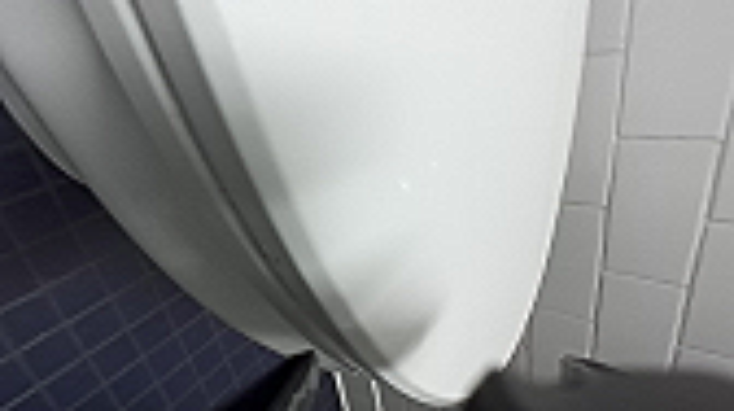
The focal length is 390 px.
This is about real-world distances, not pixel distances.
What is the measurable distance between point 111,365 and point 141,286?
0.108 meters

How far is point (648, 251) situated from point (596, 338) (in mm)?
143

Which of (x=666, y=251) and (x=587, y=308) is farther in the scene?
(x=587, y=308)

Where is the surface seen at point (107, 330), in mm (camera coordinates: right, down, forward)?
(-333, 149, 510)

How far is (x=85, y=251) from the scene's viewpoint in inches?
18.86

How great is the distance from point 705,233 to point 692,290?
0.221 feet

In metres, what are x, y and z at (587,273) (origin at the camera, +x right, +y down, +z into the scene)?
(0.268, 0.068, 0.464)

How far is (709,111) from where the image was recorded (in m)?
0.339

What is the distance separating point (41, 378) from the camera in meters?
0.459

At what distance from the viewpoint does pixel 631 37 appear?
350 mm

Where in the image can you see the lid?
(404, 163)

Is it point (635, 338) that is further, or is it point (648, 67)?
point (635, 338)

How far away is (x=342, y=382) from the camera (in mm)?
908

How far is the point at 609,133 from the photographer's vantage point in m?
0.390

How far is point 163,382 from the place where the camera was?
1.899 feet

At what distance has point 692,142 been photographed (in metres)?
0.354

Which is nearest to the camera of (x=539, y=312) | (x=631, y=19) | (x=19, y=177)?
(x=631, y=19)

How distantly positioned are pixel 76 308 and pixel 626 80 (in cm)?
65.4
